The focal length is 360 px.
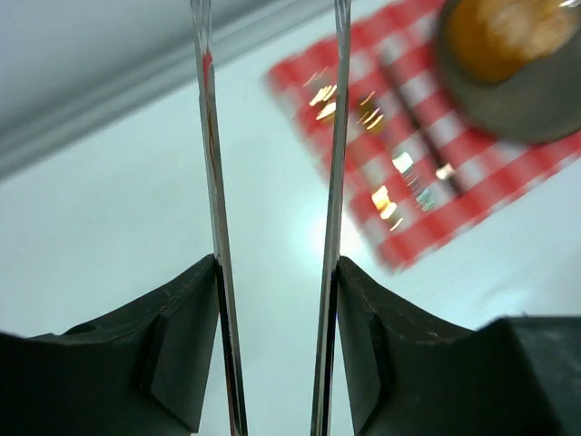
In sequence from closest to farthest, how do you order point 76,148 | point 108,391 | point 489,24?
point 108,391
point 489,24
point 76,148

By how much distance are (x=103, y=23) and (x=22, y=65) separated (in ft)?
0.30

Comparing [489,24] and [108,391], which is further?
[489,24]

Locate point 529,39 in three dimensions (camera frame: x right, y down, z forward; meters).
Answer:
(0.258, -0.195, 0.385)

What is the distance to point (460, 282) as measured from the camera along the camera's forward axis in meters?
0.44

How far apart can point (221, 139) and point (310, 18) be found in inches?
8.05

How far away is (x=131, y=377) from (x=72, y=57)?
43.1 cm

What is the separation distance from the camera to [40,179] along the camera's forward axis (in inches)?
16.62

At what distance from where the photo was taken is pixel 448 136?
0.46 meters

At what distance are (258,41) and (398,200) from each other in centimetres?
27.5

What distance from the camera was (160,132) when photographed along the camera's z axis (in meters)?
0.44

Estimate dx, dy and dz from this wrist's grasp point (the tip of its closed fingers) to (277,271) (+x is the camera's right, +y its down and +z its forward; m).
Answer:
(-0.013, 0.045, 0.278)

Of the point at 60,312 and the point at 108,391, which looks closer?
the point at 108,391

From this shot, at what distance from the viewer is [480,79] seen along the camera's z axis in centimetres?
45.7

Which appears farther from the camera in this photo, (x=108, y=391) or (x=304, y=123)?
(x=304, y=123)

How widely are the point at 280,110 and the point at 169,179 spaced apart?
163 mm

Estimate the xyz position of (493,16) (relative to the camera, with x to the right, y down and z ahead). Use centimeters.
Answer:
(21.9, -22.1, 38.7)

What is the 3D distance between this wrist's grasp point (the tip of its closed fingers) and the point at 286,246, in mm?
282

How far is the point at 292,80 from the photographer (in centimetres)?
45.2

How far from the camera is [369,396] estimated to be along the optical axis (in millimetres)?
88

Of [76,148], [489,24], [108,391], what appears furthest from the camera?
[76,148]

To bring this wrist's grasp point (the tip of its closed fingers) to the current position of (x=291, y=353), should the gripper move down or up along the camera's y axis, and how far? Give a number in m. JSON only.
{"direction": "down", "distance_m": 0.140}

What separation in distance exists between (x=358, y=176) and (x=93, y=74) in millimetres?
344

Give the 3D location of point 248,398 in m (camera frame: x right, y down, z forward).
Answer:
(-0.053, 0.207, 0.408)

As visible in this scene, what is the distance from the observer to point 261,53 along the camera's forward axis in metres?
0.46

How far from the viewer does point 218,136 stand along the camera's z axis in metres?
0.44

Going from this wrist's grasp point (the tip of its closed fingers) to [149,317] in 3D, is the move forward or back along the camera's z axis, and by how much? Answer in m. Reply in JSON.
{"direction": "back", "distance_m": 0.066}
